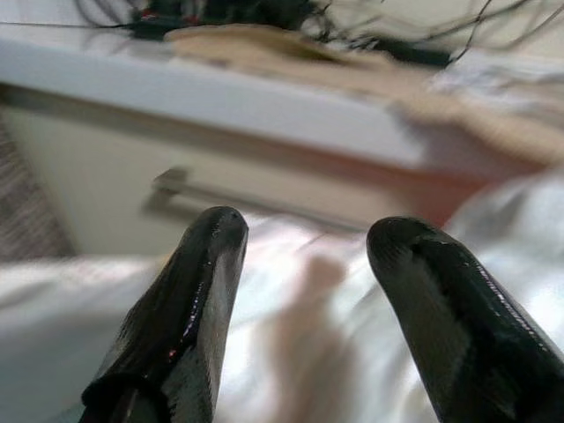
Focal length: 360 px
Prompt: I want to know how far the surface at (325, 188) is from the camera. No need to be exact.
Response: 0.27m.

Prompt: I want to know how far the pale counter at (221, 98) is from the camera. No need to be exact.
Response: 0.25m.

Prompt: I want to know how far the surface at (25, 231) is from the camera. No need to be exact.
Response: 0.30m.

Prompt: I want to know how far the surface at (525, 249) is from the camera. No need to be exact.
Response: 0.11m.

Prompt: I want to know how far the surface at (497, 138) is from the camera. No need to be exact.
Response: 0.19m.

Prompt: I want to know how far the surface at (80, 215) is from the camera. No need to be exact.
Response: 0.35m.

